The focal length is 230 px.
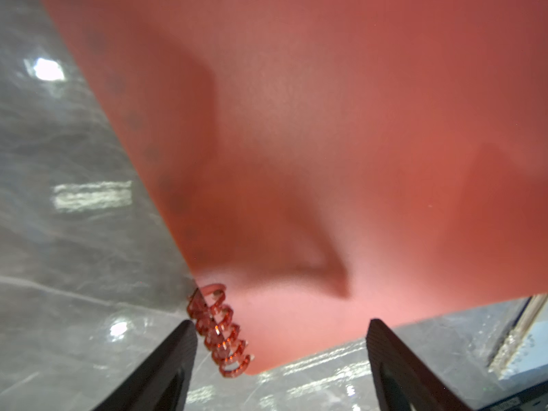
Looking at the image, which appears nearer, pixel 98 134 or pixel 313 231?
pixel 98 134

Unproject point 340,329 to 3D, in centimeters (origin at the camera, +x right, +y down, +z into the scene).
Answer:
(4.0, 6.9, 13.5)

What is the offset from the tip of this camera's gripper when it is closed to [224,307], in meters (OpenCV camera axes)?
(-0.027, -0.005, 0.012)

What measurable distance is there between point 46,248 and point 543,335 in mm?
375

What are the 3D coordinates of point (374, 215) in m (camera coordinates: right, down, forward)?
(0.046, 0.004, 0.102)

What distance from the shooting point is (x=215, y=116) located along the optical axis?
0.08 m

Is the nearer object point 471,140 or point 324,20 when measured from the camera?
point 324,20

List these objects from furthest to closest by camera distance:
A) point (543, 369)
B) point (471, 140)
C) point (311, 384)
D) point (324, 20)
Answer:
1. point (543, 369)
2. point (311, 384)
3. point (471, 140)
4. point (324, 20)

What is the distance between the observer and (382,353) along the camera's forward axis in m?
0.09

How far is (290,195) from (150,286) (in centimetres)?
6.8

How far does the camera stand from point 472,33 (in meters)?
0.08

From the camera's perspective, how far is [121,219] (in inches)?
3.34

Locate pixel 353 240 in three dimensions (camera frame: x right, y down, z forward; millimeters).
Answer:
(38, 16, 107)

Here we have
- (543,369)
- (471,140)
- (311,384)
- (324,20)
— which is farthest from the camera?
(543,369)

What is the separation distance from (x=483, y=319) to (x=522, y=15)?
19.8 cm

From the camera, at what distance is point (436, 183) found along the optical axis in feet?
0.32

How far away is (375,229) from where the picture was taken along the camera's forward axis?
0.11 metres

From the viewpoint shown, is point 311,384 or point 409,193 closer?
point 409,193

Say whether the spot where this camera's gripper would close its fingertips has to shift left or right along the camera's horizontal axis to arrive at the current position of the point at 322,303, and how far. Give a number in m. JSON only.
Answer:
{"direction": "right", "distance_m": 0.021}

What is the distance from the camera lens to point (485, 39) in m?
0.08

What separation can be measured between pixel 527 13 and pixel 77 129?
15.8 cm

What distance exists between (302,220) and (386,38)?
6.7 centimetres

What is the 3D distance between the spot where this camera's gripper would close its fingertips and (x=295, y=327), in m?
0.03

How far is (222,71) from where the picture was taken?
7.2 cm

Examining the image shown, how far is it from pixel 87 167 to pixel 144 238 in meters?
0.03

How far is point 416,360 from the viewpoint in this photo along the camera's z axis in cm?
7.2

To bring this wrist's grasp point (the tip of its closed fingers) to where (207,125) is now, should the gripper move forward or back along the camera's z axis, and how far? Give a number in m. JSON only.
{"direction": "back", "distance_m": 0.018}
